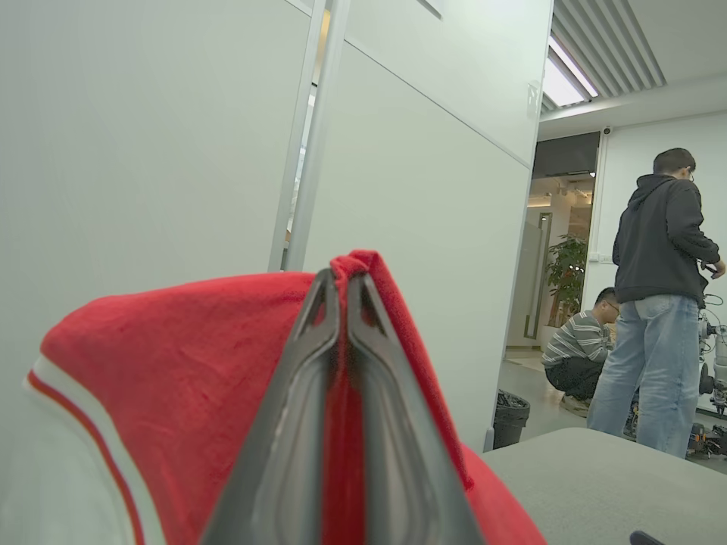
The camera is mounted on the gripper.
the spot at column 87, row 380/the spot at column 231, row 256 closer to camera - the spot at column 87, row 380
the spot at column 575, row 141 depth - 167 inches
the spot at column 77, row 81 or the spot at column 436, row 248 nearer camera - the spot at column 77, row 81
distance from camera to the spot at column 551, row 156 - 175 inches
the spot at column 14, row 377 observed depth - 19 inches
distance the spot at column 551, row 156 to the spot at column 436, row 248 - 160 inches
